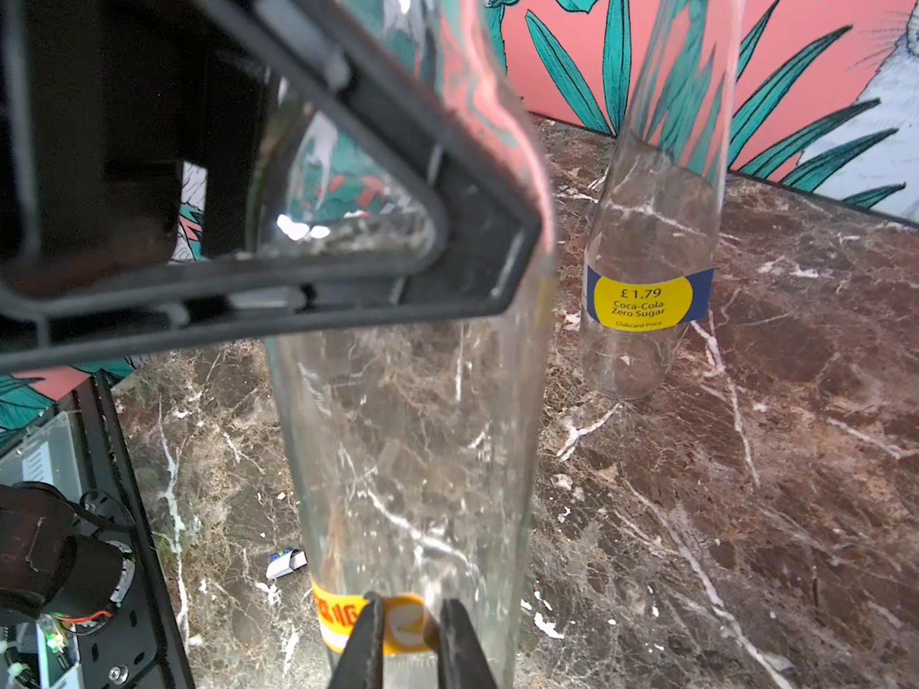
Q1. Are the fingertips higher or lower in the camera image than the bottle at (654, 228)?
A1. Lower.

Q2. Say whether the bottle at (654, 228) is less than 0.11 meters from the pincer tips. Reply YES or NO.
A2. NO.

